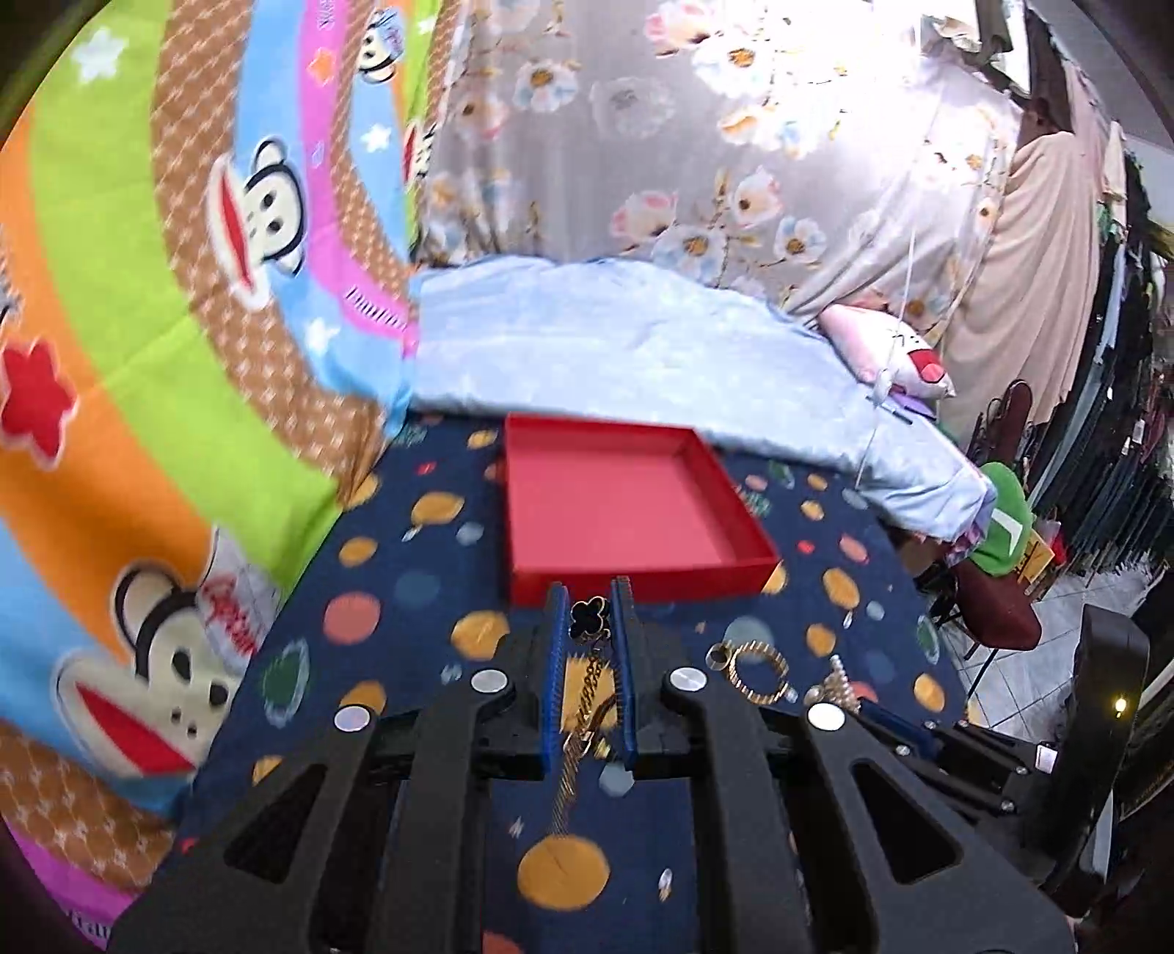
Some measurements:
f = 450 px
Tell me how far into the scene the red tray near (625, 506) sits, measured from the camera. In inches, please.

Close to 19.4 inches.

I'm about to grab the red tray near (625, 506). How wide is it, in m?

I'd estimate 0.249 meters.

